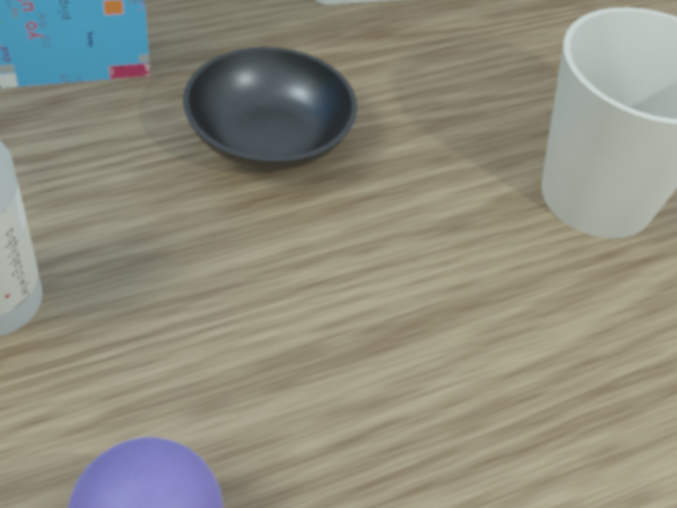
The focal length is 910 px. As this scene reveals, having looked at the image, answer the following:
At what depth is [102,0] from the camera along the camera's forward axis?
50.0 centimetres

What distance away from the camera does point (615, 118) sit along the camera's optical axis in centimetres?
42.5

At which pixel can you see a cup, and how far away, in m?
(624, 146), 0.435 m

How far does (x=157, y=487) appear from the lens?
12.66 inches

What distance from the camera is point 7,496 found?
373 millimetres

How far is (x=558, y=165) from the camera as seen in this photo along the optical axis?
480 mm

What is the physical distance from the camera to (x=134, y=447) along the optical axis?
0.335 m

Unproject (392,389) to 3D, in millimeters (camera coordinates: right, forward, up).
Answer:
(25, 422, -62)

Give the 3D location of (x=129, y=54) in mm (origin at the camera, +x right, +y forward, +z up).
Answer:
(-123, 532, 117)

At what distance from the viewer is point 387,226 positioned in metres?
0.487

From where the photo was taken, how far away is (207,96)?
1.701 feet
